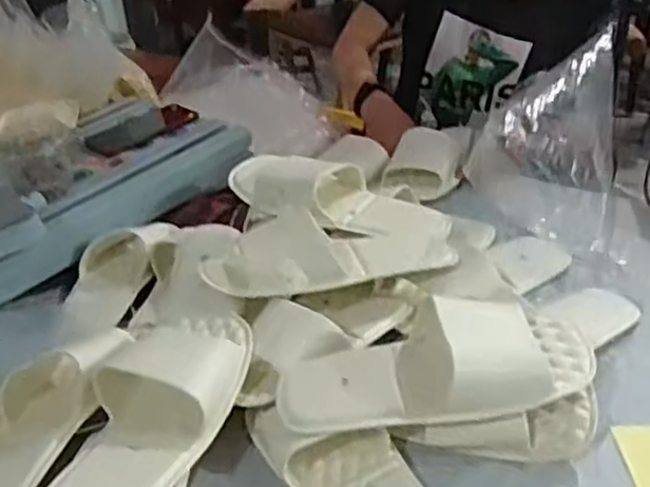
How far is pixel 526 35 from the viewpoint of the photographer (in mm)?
1237

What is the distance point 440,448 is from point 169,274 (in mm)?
390

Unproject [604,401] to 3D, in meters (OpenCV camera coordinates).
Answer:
(0.261, 0.148, 0.711)

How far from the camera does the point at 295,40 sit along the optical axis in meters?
2.836

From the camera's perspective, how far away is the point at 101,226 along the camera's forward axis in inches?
36.84

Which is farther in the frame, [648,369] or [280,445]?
[648,369]

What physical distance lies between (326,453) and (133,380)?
0.183m

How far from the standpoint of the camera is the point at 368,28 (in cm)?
129.3

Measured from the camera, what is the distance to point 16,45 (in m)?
1.231

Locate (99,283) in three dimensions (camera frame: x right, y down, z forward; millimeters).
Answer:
(-271, 48, 897)

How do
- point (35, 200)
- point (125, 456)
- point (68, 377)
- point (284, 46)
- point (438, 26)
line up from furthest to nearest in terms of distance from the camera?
point (284, 46) → point (438, 26) → point (35, 200) → point (68, 377) → point (125, 456)

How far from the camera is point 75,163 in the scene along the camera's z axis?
0.985 meters

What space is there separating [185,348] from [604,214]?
0.534 meters

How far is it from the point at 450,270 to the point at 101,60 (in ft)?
2.506

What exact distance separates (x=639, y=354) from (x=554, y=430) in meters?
0.172

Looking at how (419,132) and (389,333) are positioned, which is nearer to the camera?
(389,333)

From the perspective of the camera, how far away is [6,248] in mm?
848

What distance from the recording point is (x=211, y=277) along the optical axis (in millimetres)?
778

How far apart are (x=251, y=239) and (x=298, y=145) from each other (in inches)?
13.76

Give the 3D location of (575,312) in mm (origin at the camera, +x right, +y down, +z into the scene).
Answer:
(260, 72, 787)

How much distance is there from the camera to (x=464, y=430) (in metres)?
0.630

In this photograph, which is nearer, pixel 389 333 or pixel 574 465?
pixel 574 465

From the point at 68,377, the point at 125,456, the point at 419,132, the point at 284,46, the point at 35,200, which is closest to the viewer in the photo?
the point at 125,456
